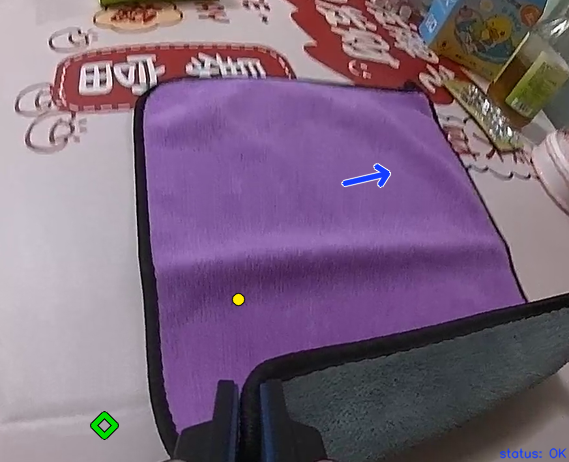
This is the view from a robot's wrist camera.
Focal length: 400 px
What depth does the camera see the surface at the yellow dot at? 21.8 centimeters
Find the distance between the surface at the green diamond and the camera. 16.7 centimeters
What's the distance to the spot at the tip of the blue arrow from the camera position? 31.5 centimeters
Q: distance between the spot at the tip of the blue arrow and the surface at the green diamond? 26.8 centimeters
